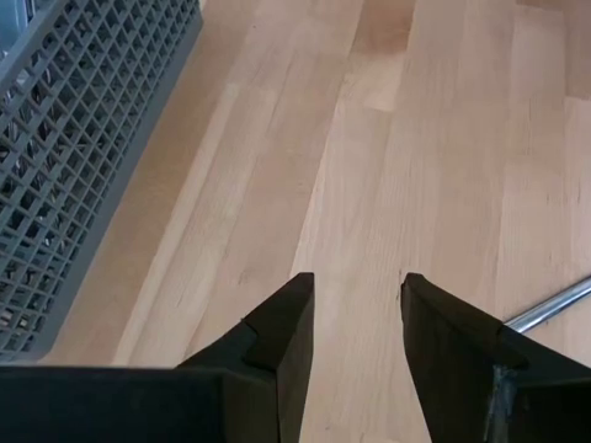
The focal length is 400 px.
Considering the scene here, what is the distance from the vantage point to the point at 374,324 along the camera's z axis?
0.26 meters

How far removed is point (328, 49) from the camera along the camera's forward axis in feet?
1.15

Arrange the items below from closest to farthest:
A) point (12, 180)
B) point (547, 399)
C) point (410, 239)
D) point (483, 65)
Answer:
point (547, 399) → point (12, 180) → point (410, 239) → point (483, 65)

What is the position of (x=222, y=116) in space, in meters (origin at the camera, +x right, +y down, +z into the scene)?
(-0.058, -0.084, 0.322)

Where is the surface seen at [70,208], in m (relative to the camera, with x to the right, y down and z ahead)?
(-0.136, -0.008, 0.245)

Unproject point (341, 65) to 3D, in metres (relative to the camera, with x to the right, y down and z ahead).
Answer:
(0.040, -0.134, 0.343)

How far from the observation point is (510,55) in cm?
34.8

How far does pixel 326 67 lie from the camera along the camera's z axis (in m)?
0.34

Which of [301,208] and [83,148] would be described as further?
[301,208]

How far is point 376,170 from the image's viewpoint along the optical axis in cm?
30.4

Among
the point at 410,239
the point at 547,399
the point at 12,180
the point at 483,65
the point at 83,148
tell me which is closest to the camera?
the point at 547,399

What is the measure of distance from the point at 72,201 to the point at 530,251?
1.009 feet

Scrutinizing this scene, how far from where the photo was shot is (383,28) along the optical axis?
35.9 centimetres

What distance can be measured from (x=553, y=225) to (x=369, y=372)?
0.574 feet

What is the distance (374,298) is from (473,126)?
0.17 m

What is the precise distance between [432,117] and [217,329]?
0.765 ft

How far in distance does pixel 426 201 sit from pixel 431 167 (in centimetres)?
2.9

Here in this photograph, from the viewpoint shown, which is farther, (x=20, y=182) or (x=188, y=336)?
(x=188, y=336)

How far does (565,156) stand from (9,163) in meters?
0.37

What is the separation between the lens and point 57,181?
0.737 feet

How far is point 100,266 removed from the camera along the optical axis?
27.5 centimetres

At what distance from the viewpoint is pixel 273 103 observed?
0.33 m

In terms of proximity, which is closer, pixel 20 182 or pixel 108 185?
pixel 20 182
